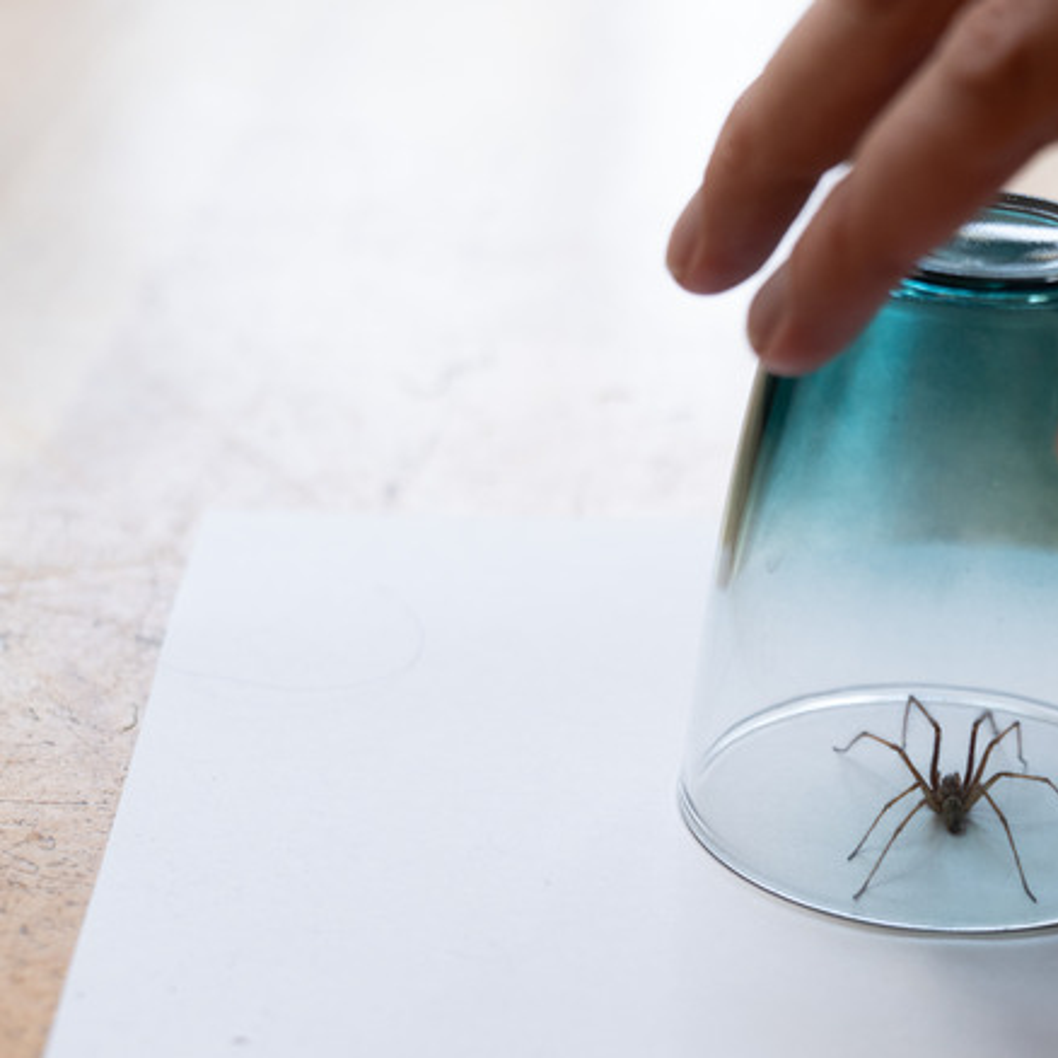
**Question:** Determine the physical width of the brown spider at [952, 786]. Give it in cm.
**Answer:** 3.8 cm

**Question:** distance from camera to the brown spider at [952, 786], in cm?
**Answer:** 49.2 cm

